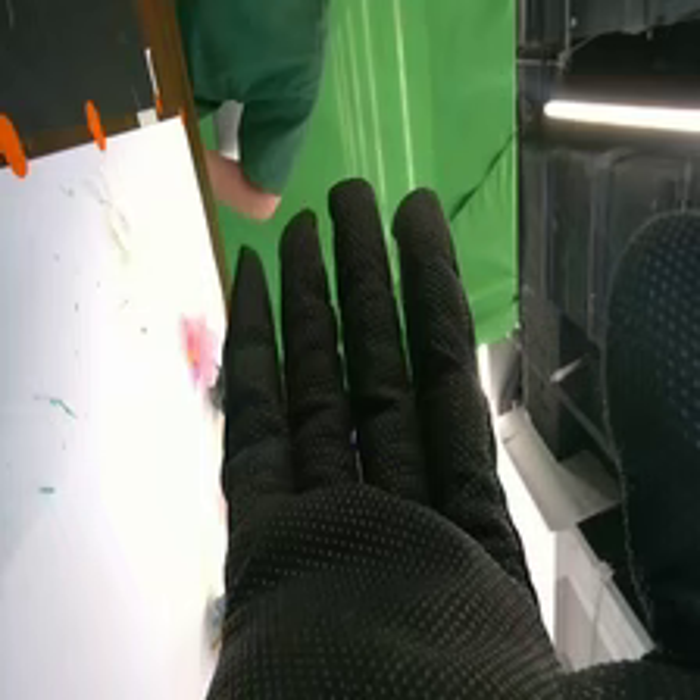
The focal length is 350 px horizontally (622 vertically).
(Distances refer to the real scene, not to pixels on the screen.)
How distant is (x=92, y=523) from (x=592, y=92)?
2617 millimetres

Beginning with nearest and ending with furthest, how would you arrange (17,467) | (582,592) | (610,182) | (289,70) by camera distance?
1. (17,467)
2. (289,70)
3. (610,182)
4. (582,592)

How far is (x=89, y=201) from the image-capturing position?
0.769 ft

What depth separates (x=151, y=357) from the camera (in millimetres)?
284

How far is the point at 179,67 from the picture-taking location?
0.45m

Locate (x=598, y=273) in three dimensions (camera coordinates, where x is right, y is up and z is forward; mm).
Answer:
(1484, 253, 2121)

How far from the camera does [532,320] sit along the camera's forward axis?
9.564 feet

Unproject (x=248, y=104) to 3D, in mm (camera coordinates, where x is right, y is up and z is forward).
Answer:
(-244, 318, 818)

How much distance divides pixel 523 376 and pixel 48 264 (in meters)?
3.70

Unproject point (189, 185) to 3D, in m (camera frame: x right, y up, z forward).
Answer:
(-0.196, 0.108, 0.419)

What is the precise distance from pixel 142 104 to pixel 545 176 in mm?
2614

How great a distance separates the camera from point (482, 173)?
1.41 meters

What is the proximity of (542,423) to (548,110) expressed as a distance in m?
1.74

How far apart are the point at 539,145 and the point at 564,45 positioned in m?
0.40

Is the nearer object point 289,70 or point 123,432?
point 123,432

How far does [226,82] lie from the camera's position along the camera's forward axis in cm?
77.9

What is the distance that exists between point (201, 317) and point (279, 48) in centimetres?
50.2

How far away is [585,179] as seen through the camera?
2093 millimetres

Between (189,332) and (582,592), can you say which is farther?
(582,592)

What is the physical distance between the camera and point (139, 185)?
302mm

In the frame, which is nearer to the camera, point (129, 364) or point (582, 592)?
point (129, 364)

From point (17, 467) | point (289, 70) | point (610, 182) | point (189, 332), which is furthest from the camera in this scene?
point (610, 182)

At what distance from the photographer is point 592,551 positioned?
257.0 cm
